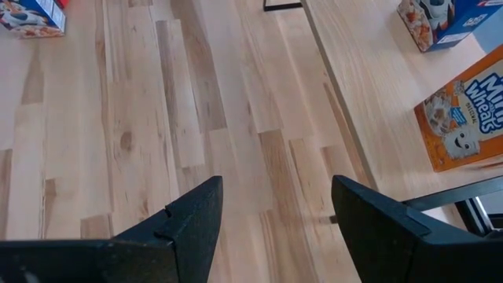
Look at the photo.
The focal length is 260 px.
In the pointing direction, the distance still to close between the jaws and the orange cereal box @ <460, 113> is 11.5 centimeters.
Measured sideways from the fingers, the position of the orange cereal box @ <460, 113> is 16.3 centimeters right.
